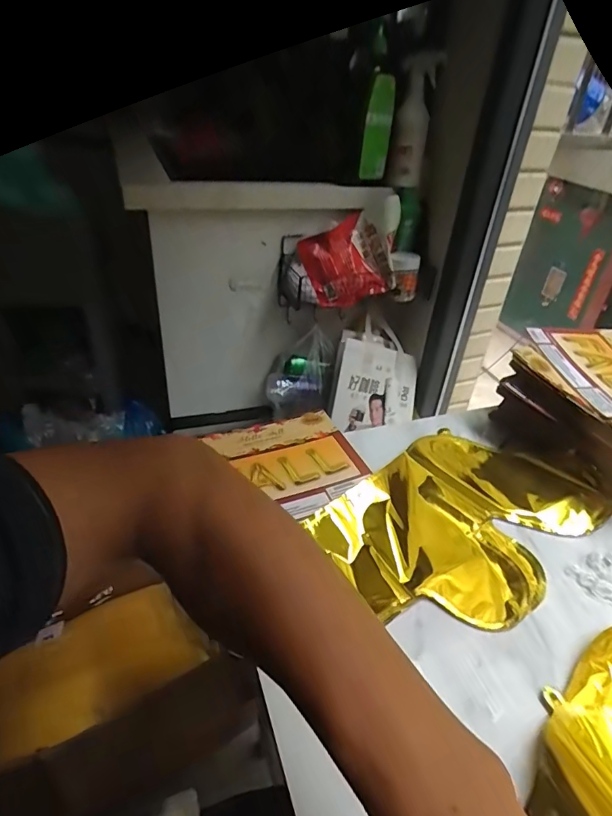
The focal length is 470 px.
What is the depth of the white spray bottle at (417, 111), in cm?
90.3
